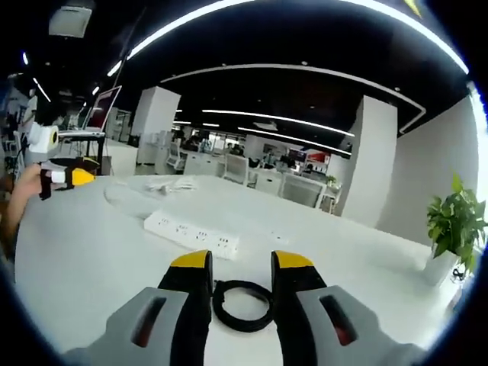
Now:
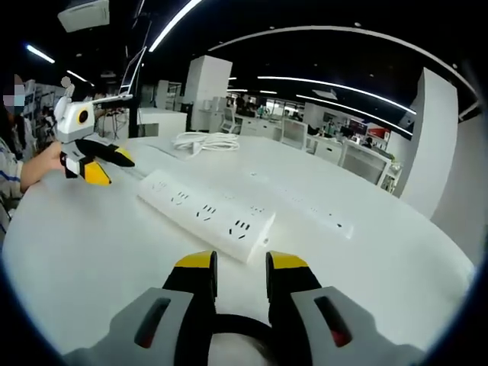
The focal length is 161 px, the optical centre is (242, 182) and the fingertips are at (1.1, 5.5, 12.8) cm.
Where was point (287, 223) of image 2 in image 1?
[247, 243]
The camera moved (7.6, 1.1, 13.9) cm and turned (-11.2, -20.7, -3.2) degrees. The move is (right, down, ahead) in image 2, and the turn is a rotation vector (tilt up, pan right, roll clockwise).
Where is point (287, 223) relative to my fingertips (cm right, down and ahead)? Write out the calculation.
Match in image 1: (247, 243)
Lens distortion: too large to triangulate
Depth by eye: about 24.5 cm
Right of the camera: about 7.2 cm
Down from the camera: about 6.6 cm
Offset = (right, down, depth) - fingertips = (7.2, 6.6, 24.5) - (1.1, 5.5, 12.8) = (6.1, 1.1, 11.7) cm
Would closing now pinch that exact spot? no
